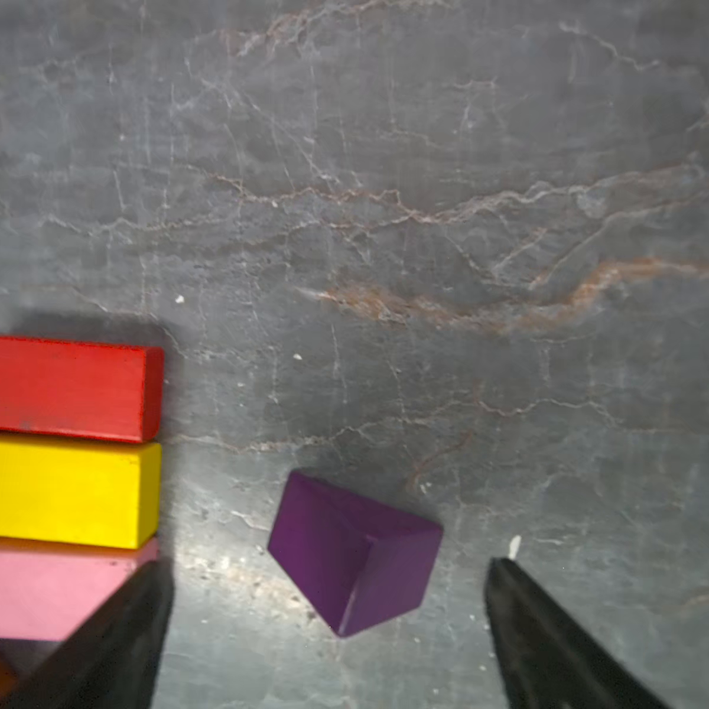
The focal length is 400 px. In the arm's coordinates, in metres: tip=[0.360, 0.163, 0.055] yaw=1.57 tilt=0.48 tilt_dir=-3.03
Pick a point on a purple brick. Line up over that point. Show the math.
Purple brick: at (354, 550)
Spot straight below the gripper: (335, 536)
Offset right in the picture: about 0.005 m
Offset up in the picture: about -0.002 m
Picture right, in the arm's axes = (cos(yaw), sin(yaw)) = (cos(1.57), sin(1.57)) = (0.001, 1.000)
Picture up, in the arm's axes = (-sin(yaw), cos(yaw)) = (-1.000, 0.001)
Move = offset right * picture right + offset up * picture up = 0.005 * (0.001, 1.000) + (-0.002) * (-1.000, 0.001) = (0.002, 0.005) m
New position = tip + move = (0.360, 0.163) + (0.002, 0.005) = (0.362, 0.168) m
Distance to move = sqrt(0.002^2 + 0.005^2) = 0.005 m
Lined up before the move (within 0.02 m)? 0.005 < 0.02, so yes
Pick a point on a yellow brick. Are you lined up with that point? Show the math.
Yellow brick: at (46, 488)
Spot straight below the gripper: (335, 536)
Offset right in the picture: about -0.097 m
Offset up in the picture: about 0.009 m
Picture right, in the arm's axes = (cos(yaw), sin(yaw)) = (cos(1.57), sin(1.57)) = (0.001, 1.000)
Picture up, in the arm's axes = (-sin(yaw), cos(yaw)) = (-1.000, 0.001)
Move = offset right * picture right + offset up * picture up = -0.097 * (0.001, 1.000) + 0.009 * (-1.000, 0.001) = (-0.009, -0.097) m
New position = tip + move = (0.360, 0.163) + (-0.009, -0.097) = (0.351, 0.066) m
Distance to move = sqrt((-0.009)^2 + (-0.097)^2) = 0.097 m
Lined up (within 0.02 m)? 0.097 >= 0.02, so no
